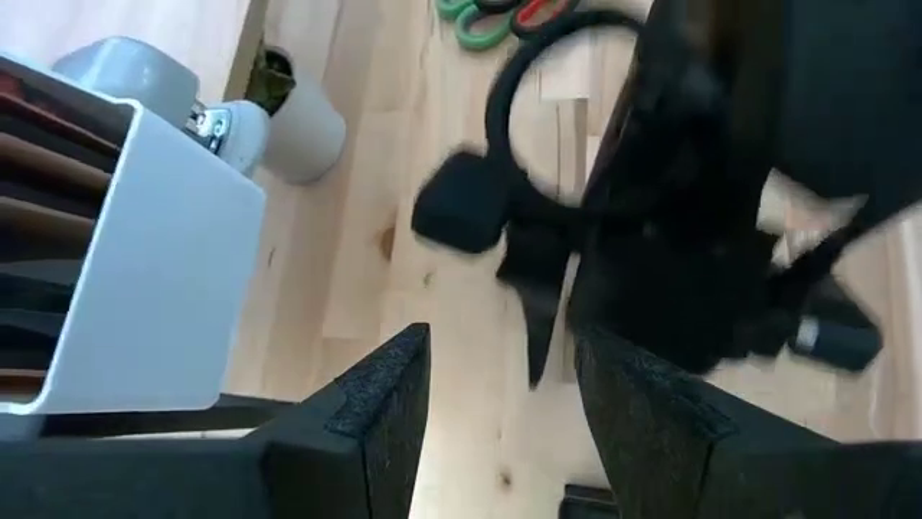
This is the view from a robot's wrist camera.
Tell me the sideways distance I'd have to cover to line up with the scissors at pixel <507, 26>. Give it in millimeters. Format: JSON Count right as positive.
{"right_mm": 21}

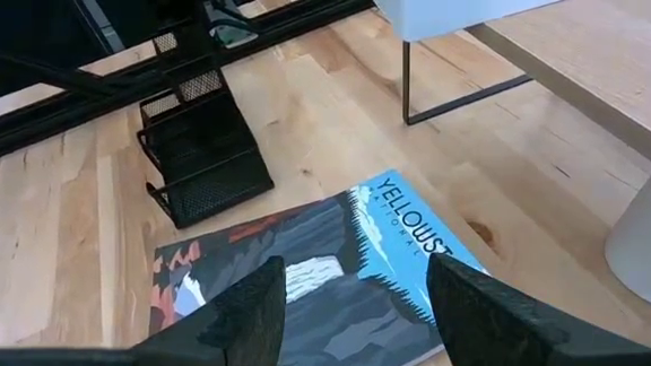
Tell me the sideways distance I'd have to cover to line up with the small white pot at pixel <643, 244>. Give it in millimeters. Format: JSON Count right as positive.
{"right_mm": 188}

